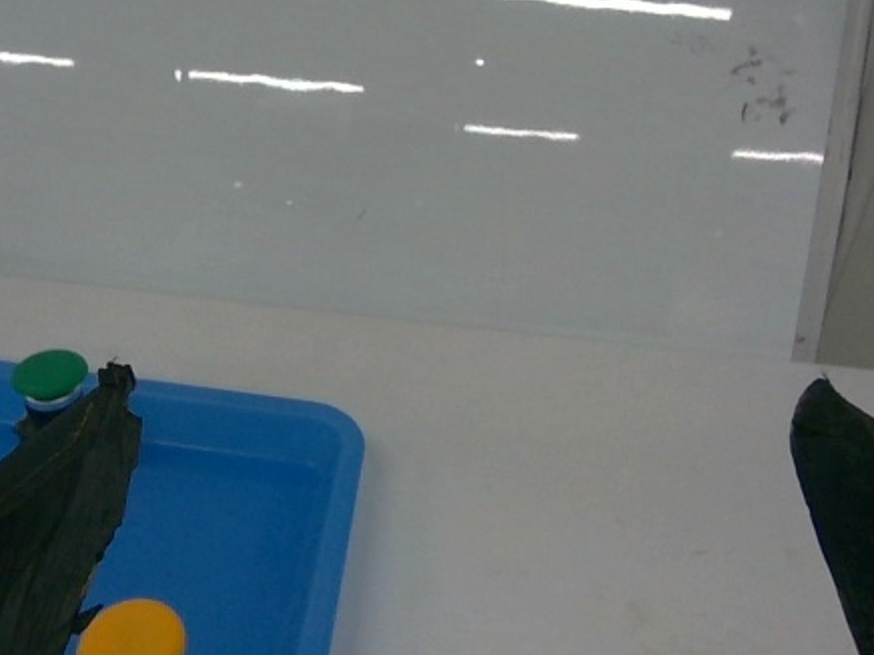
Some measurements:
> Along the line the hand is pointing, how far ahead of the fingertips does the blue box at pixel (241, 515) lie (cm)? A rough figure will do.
Approximately 23 cm
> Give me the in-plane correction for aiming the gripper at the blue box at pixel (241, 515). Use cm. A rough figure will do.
9 cm to the left and 28 cm down
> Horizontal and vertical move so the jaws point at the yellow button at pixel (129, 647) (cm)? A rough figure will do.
10 cm to the left and 20 cm down
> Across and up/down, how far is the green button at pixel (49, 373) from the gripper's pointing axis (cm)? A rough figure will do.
19 cm to the left and 20 cm down
